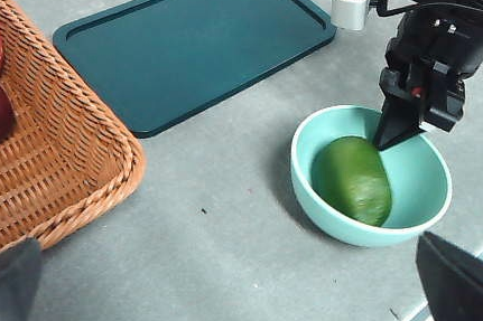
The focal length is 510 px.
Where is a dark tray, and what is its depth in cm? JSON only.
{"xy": [197, 40], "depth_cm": 51.7}
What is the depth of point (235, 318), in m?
0.351
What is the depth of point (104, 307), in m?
0.347
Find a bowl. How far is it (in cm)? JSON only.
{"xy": [336, 214], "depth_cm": 34.8}
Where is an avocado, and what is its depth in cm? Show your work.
Position in the image: (353, 179)
Edges: (318, 183), (387, 180)
Apparent size = √((387 - 318)² + (183 - 180)²) = 69 px
Real size ≈ 5.2 cm
Depth = focal length · real size / apparent size = 510 · 5.2 / 69 = 38.4 cm
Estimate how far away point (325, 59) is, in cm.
52.2
